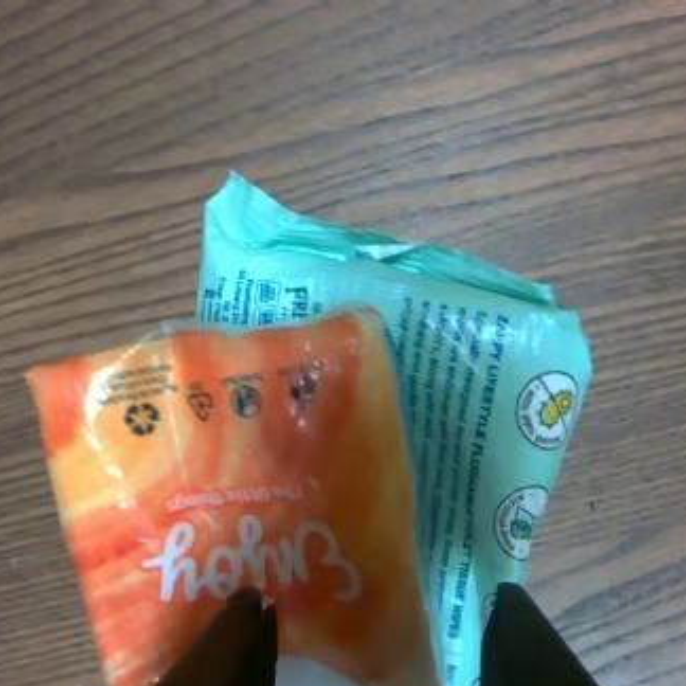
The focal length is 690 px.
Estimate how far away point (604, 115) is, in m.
0.22
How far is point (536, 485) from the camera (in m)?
0.11
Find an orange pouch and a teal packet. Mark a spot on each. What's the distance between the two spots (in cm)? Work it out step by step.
Orange pouch: pixel (227, 456), depth ≈ 9.6 cm
Teal packet: pixel (492, 341), depth ≈ 11.0 cm
Gap across the image ≈ 4.3 cm
Depth gap = 11.0 - 9.6 = 1.4 cm
Total distance = sqrt(gap across the image^2 + depth gap^2) = sqrt(4.3^2 + 1.4^2) = 4.5 cm
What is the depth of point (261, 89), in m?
0.22
